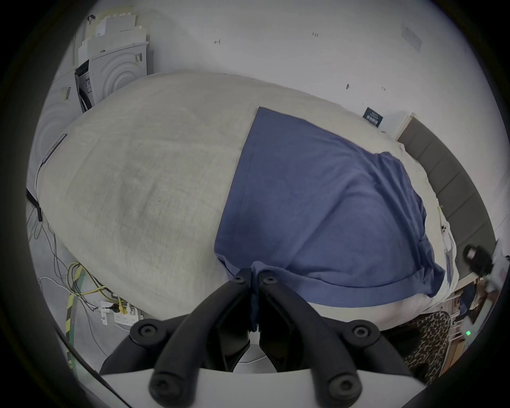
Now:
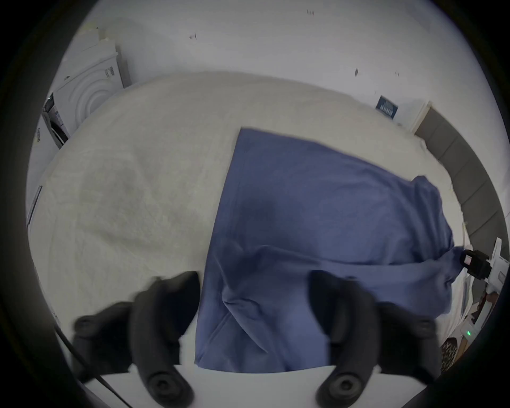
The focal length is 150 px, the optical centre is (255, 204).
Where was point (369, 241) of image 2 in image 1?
[338, 167]
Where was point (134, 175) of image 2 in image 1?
[192, 117]
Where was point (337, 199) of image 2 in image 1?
[316, 145]
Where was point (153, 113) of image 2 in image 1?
[195, 92]
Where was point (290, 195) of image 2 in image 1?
[289, 137]
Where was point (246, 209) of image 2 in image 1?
[265, 137]
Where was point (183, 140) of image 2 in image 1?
[225, 107]
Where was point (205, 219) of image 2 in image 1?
[243, 137]
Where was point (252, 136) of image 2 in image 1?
[267, 112]
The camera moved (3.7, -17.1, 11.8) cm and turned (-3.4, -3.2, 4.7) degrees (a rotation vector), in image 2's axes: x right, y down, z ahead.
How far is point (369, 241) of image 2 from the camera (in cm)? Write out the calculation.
Match in image 1: (338, 167)
Lens distortion: too large to triangulate
Estimated depth ≈ 17.2 cm
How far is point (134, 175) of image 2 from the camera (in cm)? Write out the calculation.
Match in image 1: (192, 117)
Lens distortion: too large to triangulate
Estimated depth ≈ 18.4 cm
